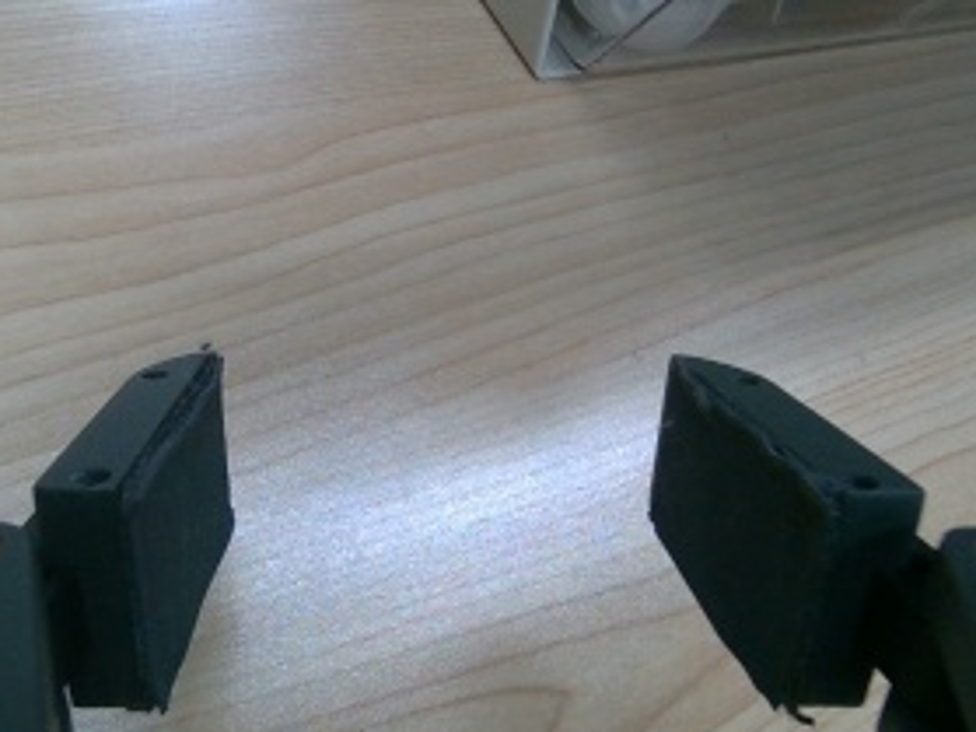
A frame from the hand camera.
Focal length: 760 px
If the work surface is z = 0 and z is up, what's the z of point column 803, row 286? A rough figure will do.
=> ~0 inches.
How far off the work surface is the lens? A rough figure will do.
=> ~5 inches.
